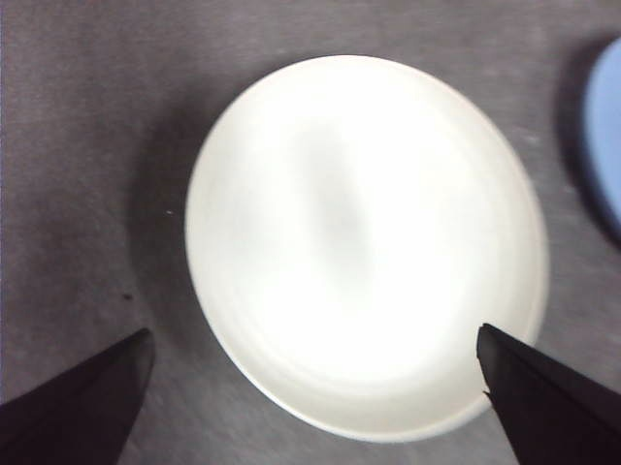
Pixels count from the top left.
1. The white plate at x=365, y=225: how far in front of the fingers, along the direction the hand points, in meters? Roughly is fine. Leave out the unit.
0.14
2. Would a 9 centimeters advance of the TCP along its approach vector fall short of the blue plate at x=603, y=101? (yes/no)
yes
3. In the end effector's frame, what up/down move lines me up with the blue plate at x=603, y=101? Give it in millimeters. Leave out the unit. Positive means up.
49
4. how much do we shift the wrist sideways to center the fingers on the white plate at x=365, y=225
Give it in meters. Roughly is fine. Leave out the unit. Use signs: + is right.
0.03
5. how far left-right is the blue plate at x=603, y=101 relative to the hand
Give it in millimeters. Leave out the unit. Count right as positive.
203
